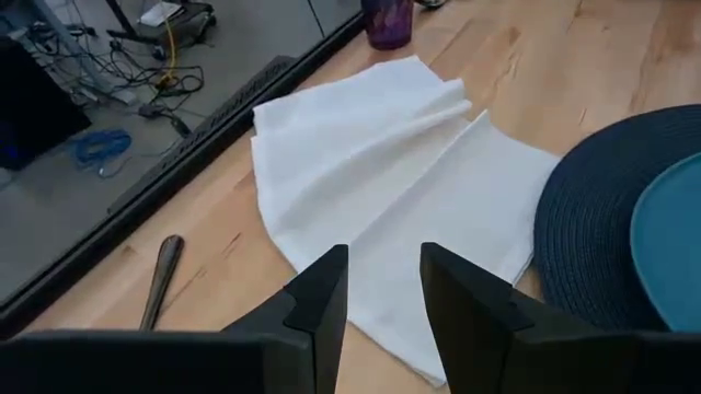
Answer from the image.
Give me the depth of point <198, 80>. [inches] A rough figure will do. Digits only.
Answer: 92
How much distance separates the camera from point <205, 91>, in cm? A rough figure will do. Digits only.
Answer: 224
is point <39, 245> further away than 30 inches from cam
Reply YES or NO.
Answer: YES.
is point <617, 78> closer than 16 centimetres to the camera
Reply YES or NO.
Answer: NO.
